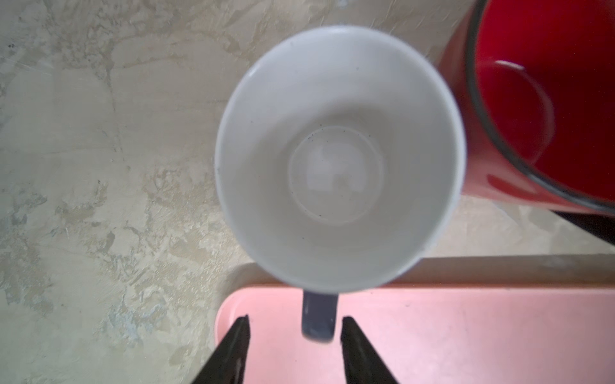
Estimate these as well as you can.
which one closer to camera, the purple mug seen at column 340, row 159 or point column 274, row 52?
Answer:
point column 274, row 52
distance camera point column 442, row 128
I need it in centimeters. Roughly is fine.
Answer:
7 cm
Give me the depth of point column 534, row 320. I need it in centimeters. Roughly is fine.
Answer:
13 cm
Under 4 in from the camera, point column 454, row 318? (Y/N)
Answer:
N
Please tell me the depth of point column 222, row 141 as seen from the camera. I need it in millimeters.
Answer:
85 mm
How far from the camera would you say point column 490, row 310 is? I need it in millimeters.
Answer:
134 mm
